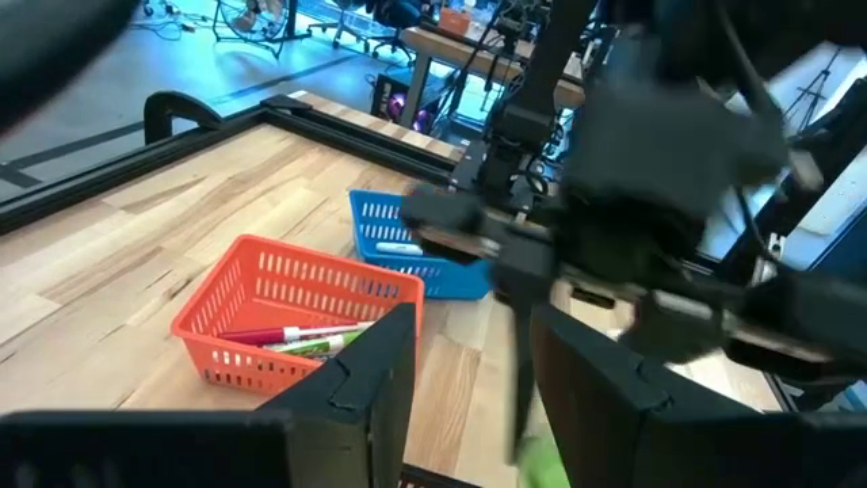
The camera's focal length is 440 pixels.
how much sideways and how much vertical for the gripper to target the pink marker near (x=285, y=334)
Answer: Left by 124mm, down by 117mm
how much sideways and how much vertical for the gripper to target the green marker near (x=320, y=346)
Answer: Left by 97mm, down by 124mm
lateral offset of the orange tray near (x=278, y=285) from the gripper fingers?
Answer: Left by 143mm
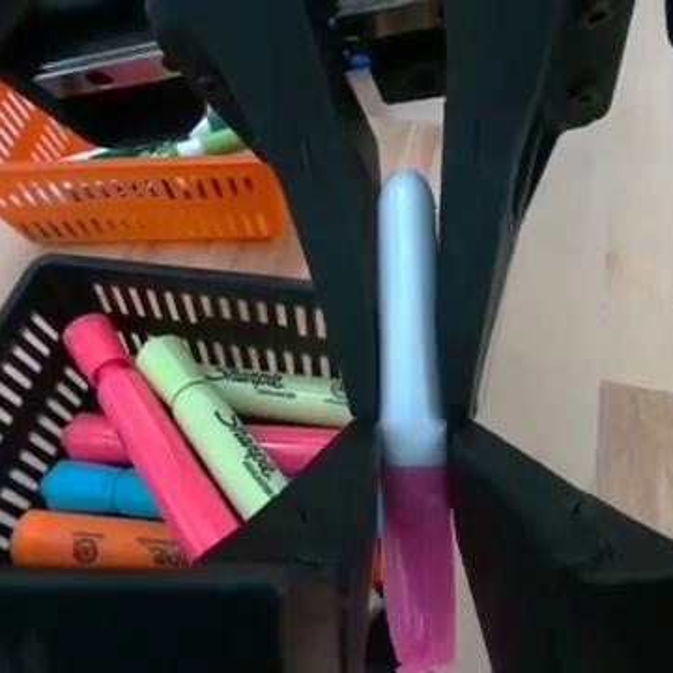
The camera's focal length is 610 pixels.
how much sideways and how much vertical for the gripper to target the orange tray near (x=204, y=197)
Answer: Left by 77mm, up by 26mm
how much sideways and how much vertical for the gripper to target the pink highlighter near (x=200, y=520)
Answer: Left by 56mm, down by 52mm
